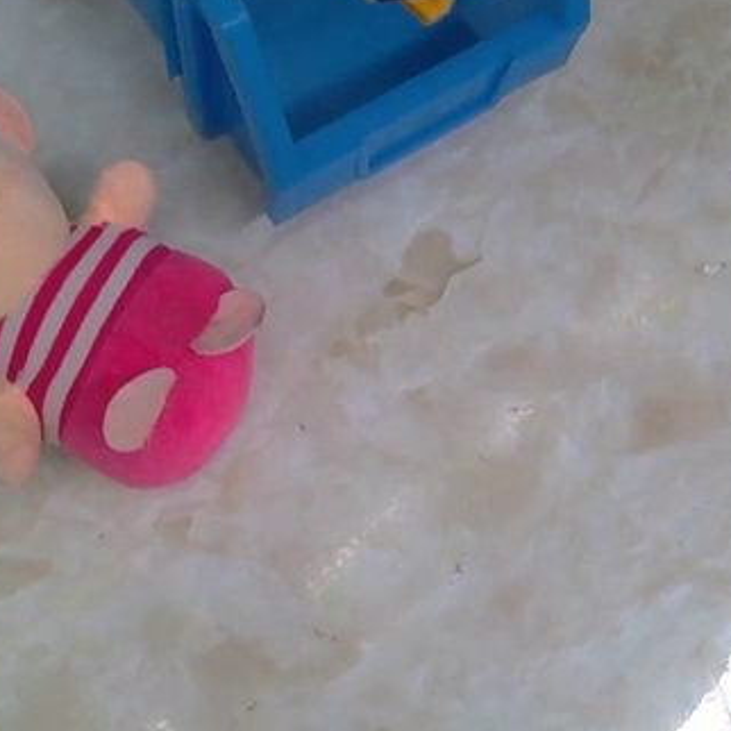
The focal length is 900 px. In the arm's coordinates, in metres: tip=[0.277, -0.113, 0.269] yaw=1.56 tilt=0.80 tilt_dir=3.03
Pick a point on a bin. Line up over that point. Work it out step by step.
Bin: at (389, 105)
Where the gripper would land: (287, 655)
Gap right in the image ≈ 0.032 m
Gap up in the image ≈ 0.203 m
Image right, in the arm's axes = (cos(yaw), sin(yaw)) = (cos(1.56), sin(1.56)) = (0.011, 1.000)
Image up, in the arm's axes = (-sin(yaw), cos(yaw)) = (-1.000, 0.011)
Move = gap right × image right + gap up × image up = 0.032 × (0.011, 1.000) + 0.203 × (-1.000, 0.011) = (-0.203, 0.034) m
Target = tip + move = (0.277, -0.113) + (-0.203, 0.034) = (0.074, -0.079) m
Length of the move = √((-0.203)² + 0.034²) = 0.206 m
Lined up to begin with (within 0.02 m)? 0.206 ≥ 0.02, so no
